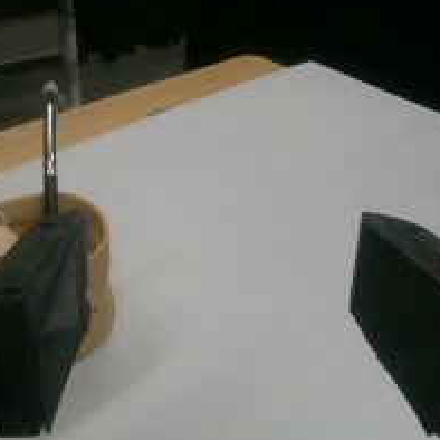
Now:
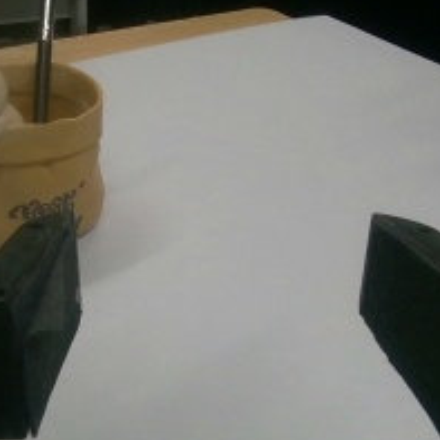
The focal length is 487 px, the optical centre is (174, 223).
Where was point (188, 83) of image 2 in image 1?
[185, 158]
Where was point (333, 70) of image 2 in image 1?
[323, 126]
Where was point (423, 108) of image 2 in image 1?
[411, 161]
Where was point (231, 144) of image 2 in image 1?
[231, 224]
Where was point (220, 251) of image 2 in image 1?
[229, 349]
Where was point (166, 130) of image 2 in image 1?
[168, 216]
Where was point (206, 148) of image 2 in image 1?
[208, 232]
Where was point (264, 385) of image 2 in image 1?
out of view
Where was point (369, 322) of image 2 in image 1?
on the gripper
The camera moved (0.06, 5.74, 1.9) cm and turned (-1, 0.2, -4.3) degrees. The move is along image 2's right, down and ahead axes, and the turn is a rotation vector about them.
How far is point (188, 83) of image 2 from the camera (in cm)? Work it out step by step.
Match in image 1: (185, 158)
Lens distortion: small
Without the rotation = (185, 158) rotated by (1, -0.2, 4.3) degrees = (188, 150)
Shift in y = 150 - 83 = 67 px
Pixels from centre = 150 - 223 = -73 px
Depth = (focal length · move down - pixels from centre · move ahead) / shift = (487 · 5.74 - (-73) · 1.9) / 67 = (2795.38 - (-138.7)) / 67 = 2934.08 / 67 = 43.8 cm
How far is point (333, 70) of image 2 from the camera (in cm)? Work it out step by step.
Match in image 1: (323, 126)
Lens distortion: small
Without the rotation = (323, 126) rotated by (1, -0.2, 4.3) degrees = (329, 129)
Shift in y = 129 - 70 = 59 px
Pixels from centre = 129 - 223 = -94 px
Depth = (focal length · move down - pixels from centre · move ahead) / shift = (487 · 5.74 - (-94) · 1.9) / 59 = (2795.38 - (-178.6)) / 59 = 2973.98 / 59 = 50.4 cm
